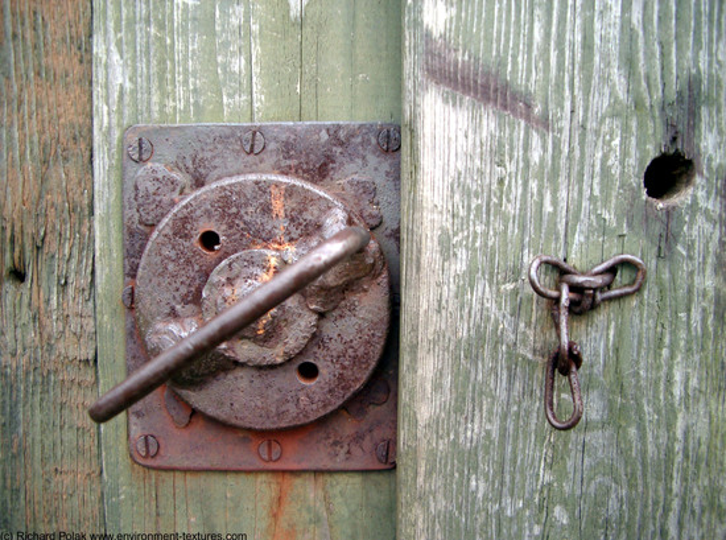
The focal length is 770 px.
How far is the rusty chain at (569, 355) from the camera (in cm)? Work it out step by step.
Opposite edges: (558, 259), (559, 430)
Real span ≈ 7.8 cm
Span in the image = √((559 - 558)² + (430 - 259)²) = 171 px
Depth = focal length × real span / span in the image = 770 × 7.8 / 171 = 35.1 cm
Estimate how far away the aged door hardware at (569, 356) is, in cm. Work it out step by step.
Opposite edges: (564, 261), (564, 430)
Real span ≈ 7.6 cm
Span in the image = 430 - 261 = 169 px
Depth = focal length × real span / span in the image = 770 × 7.6 / 169 = 34.6 cm
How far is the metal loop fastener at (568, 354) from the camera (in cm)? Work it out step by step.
Opposite edges: (560, 259), (560, 430)
Real span ≈ 7.7 cm
Span in the image = 430 - 259 = 171 px
Depth = focal length × real span / span in the image = 770 × 7.7 / 171 = 34.7 cm
